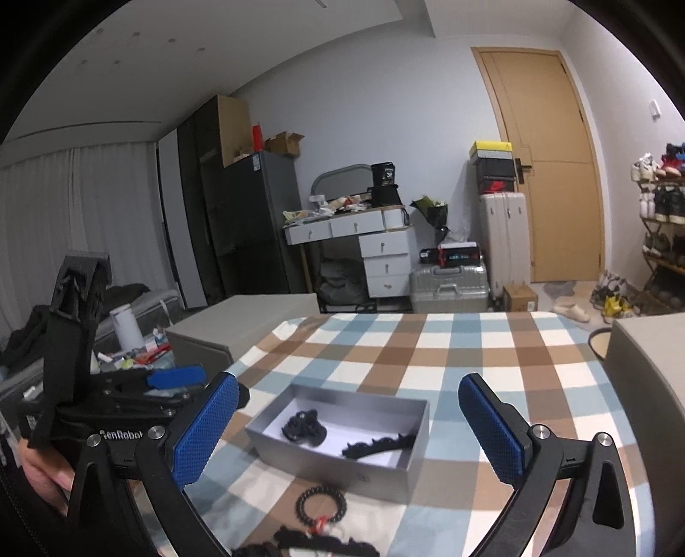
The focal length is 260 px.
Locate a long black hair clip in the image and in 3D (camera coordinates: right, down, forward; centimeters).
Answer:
(379, 446), at (3.3, 16.8, 26.6)

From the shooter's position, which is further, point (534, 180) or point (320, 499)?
point (534, 180)

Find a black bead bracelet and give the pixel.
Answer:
[322, 506]

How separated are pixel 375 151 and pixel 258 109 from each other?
145.1cm

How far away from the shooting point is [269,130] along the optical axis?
2.248m

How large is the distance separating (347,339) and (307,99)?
2.487 meters

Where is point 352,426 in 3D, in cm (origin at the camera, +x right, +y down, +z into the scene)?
(0.3, 16.3, 30.9)

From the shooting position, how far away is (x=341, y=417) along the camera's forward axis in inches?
12.23

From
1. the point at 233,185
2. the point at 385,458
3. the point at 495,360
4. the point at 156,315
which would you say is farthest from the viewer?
the point at 233,185

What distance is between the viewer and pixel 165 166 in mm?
2355

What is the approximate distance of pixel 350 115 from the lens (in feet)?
6.321

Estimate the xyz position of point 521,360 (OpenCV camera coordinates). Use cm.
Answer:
(28.5, 10.3, 36.3)

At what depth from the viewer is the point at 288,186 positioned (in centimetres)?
219.3

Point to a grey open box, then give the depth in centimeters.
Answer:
[377, 476], 18.8 centimeters

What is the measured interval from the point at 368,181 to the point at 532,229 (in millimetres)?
1419

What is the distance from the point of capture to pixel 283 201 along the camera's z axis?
6.970 feet

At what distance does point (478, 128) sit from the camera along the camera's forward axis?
159.3 centimetres

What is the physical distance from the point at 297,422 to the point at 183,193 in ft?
10.126

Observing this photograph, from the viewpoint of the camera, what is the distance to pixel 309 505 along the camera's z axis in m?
0.204

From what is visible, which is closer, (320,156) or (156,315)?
(156,315)
